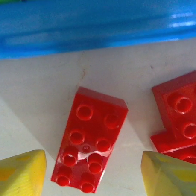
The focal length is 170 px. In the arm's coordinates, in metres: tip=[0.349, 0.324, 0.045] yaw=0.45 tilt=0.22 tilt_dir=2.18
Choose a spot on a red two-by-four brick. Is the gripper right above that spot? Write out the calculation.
Red two-by-four brick: pixel (89, 143)
Spot straight below the gripper: (94, 151)
Error right in the image ≈ -0.004 m
Error up in the image ≈ 0.005 m
Image right, in the arm's axes = (cos(yaw), sin(yaw)) = (cos(0.45), sin(0.45)) = (0.900, 0.435)
Image up, in the arm's axes = (-sin(yaw), cos(yaw)) = (-0.435, 0.900)
Move = error right × image right + error up × image up = -0.004 × (0.900, 0.435) + 0.005 × (-0.435, 0.900) = (-0.006, 0.003) m
Target = tip + move = (0.349, 0.324) + (-0.006, 0.003) = (0.343, 0.327) m
Distance to move = √((-0.006)² + 0.003²) = 0.007 m
Lined up (within 0.02 m)? 0.007 < 0.02, so yes
